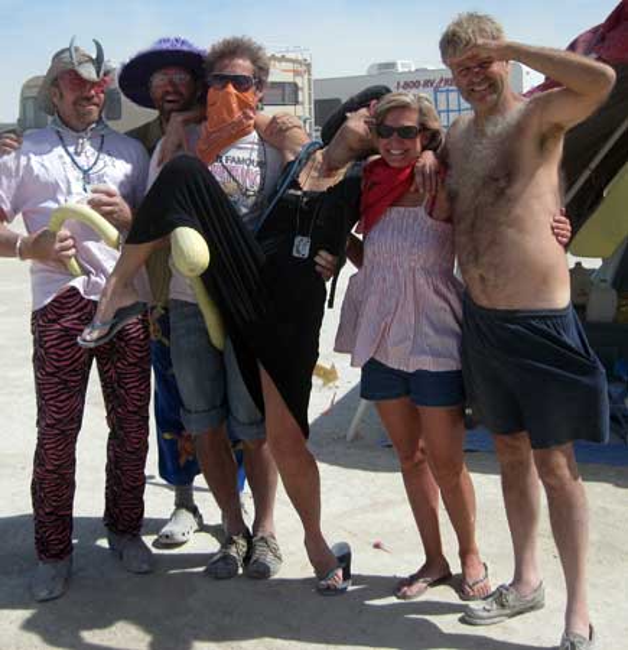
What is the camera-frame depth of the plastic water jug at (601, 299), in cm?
585.9
